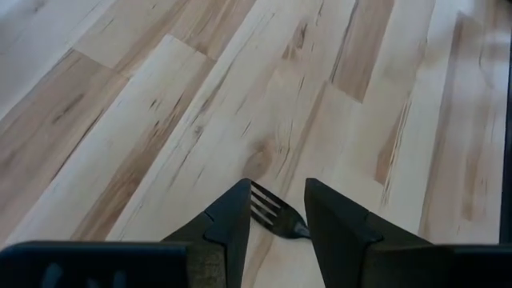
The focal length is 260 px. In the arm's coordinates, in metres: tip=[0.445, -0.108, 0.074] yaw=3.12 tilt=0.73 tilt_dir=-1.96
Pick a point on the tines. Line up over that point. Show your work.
Tines: at (266, 206)
Spot straight below the gripper: (237, 208)
Offset right in the image ≈ 0.022 m
Offset up in the image ≈ 0.002 m
Image right, in the arm's axes = (cos(yaw), sin(yaw)) = (cos(3.12), sin(3.12)) = (-1.000, 0.022)
Image up, in the arm's axes = (-sin(yaw), cos(yaw)) = (-0.022, -1.000)
Move = offset right * image right + offset up * image up = 0.022 * (-1.000, 0.022) + 0.002 * (-0.022, -1.000) = (-0.022, -0.002) m
New position = tip + move = (0.445, -0.108) + (-0.022, -0.002) = (0.423, -0.110) m
Distance to move = sqrt((-0.022)^2 + (-0.002)^2) = 0.022 m
Lined up already (within 0.02 m)? 0.022 >= 0.02, so no
